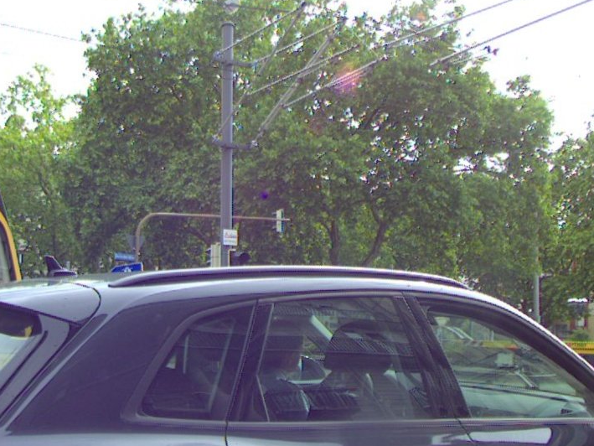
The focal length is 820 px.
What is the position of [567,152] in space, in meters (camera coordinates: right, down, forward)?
(24.43, -5.90, 83.30)

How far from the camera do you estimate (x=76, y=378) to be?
2047 mm

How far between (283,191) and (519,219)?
13.5 meters

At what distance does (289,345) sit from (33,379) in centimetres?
173

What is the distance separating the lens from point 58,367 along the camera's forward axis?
207 cm

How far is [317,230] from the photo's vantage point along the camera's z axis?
54.1 m

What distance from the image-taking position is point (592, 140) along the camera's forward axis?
267 ft

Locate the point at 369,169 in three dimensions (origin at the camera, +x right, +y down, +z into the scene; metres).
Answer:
(3.10, -2.25, 39.06)

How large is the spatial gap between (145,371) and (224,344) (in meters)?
0.28

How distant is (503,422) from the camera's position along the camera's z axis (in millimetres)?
2967

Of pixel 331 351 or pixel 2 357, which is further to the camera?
pixel 331 351

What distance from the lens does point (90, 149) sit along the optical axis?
44181mm

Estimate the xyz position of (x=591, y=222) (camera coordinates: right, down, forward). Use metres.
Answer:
(25.10, 0.26, 78.23)

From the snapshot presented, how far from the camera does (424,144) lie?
39.2 metres

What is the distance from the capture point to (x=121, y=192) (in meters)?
44.1

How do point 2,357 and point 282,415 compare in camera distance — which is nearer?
point 2,357

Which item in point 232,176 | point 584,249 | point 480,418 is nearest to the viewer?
point 480,418

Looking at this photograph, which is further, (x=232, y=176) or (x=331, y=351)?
(x=232, y=176)

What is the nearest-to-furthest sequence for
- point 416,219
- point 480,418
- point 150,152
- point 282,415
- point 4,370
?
point 4,370, point 480,418, point 282,415, point 416,219, point 150,152

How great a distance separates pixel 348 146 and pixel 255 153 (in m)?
4.11

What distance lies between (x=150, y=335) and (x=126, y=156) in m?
44.8

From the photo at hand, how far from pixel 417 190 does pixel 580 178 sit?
46083 mm

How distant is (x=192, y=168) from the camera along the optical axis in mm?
42901
